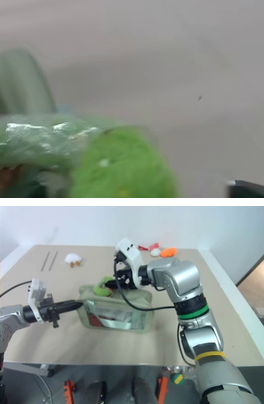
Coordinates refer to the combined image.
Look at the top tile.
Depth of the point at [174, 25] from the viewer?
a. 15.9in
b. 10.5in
a
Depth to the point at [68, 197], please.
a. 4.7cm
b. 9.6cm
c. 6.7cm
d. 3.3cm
b
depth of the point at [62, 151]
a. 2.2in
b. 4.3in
b
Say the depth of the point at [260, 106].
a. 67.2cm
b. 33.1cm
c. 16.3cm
b
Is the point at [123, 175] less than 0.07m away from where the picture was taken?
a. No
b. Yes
a
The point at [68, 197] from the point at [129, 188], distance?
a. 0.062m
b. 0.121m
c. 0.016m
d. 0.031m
c
